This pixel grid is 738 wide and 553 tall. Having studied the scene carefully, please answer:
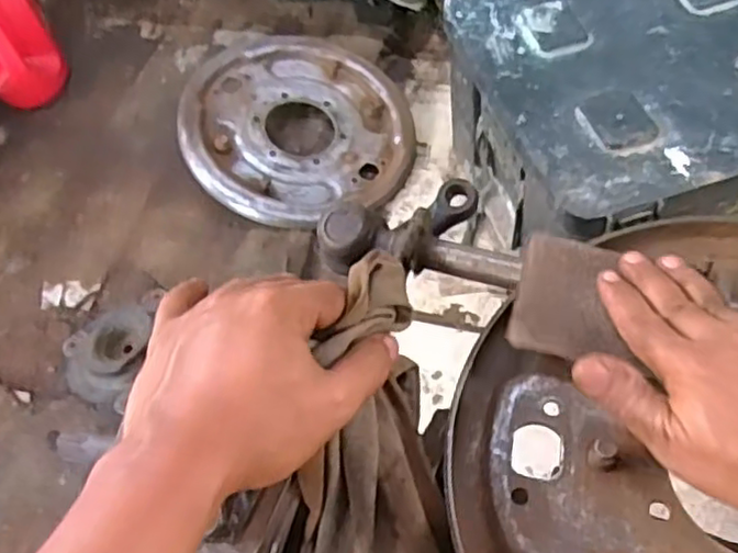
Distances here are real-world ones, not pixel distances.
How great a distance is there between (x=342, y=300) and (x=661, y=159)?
42.3 cm

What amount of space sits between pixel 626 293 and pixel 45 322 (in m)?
0.729

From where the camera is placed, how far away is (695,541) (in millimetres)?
326

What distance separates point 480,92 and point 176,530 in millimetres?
614

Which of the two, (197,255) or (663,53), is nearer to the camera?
(663,53)

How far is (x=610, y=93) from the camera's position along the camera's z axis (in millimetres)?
709

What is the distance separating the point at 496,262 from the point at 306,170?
52.9 centimetres

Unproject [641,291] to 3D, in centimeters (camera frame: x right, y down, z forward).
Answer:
(14.7, 0.8, 37.9)

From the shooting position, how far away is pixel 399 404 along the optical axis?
376mm

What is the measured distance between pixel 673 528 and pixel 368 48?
2.923ft

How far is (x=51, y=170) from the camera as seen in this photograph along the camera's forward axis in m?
1.033

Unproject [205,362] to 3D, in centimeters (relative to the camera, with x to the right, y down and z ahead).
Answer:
(-6.8, 3.8, 31.8)

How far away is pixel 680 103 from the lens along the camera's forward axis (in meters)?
0.687

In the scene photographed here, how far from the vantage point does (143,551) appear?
0.265 m

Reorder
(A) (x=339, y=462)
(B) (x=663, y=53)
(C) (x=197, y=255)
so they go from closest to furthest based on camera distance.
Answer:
(A) (x=339, y=462) → (B) (x=663, y=53) → (C) (x=197, y=255)

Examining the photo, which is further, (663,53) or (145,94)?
(145,94)

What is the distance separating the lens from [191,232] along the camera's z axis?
939mm

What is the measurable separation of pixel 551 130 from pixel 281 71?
0.446 metres

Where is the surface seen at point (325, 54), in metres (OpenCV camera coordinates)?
(-0.054, -0.298, 1.017)

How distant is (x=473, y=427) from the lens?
37.8cm

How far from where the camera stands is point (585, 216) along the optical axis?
2.067ft

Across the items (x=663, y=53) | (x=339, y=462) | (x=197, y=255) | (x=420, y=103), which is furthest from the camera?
(x=420, y=103)

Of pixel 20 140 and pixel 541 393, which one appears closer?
pixel 541 393
